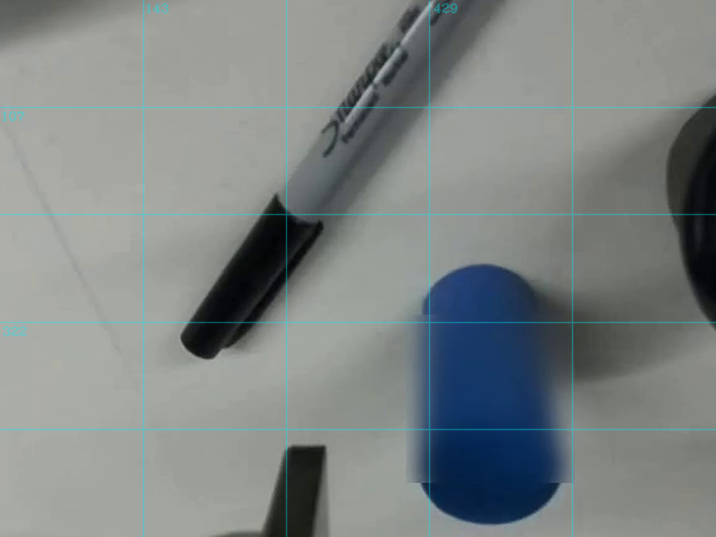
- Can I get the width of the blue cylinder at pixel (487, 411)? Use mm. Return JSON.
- {"result_mm": 26}
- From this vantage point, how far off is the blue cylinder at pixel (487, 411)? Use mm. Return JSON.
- {"result_mm": 172}
